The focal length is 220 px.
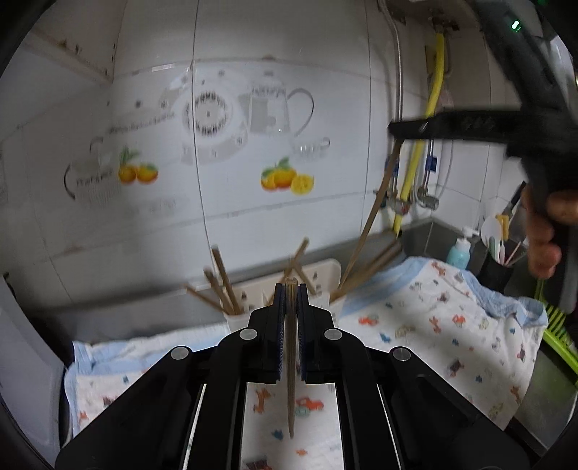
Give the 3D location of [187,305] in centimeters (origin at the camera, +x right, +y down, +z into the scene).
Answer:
(-18.6, 12.8, 35.3)

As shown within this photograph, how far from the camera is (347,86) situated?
13.36 inches

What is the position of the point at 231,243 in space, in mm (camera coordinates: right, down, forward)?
(-104, 16, 378)

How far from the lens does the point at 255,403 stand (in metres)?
0.269

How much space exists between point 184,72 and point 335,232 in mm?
415

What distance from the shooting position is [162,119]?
0.245 m

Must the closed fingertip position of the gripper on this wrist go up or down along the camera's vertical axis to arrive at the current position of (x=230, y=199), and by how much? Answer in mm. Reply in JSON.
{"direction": "up", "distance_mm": 91}

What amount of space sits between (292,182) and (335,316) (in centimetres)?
24.3

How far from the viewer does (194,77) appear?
0.778 ft

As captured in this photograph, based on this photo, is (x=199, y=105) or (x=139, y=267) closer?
(x=199, y=105)

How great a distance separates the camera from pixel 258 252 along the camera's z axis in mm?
410

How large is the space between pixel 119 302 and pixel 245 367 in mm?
380

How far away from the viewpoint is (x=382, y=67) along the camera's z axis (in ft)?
1.133

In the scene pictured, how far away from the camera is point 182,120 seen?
0.851 feet

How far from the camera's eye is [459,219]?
0.532 meters

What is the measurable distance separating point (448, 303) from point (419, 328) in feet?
0.424

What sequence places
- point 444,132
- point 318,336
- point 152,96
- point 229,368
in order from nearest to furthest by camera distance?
point 229,368
point 318,336
point 444,132
point 152,96

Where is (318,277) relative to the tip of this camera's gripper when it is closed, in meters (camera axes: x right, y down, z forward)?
(0.046, 0.040, 0.244)

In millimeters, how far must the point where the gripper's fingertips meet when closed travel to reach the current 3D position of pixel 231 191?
251

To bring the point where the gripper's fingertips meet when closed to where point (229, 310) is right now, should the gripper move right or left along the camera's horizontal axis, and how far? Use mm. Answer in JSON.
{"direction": "left", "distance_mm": 77}

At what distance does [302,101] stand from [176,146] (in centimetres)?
21.3

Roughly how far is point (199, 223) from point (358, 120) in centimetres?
34.9

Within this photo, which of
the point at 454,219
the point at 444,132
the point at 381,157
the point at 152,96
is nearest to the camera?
the point at 444,132

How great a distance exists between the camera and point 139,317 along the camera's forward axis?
318 mm

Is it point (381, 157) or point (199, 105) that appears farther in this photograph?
point (381, 157)

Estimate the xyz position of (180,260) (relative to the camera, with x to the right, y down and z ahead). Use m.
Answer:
(-0.191, 0.045, 0.347)

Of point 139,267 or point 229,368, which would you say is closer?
point 229,368
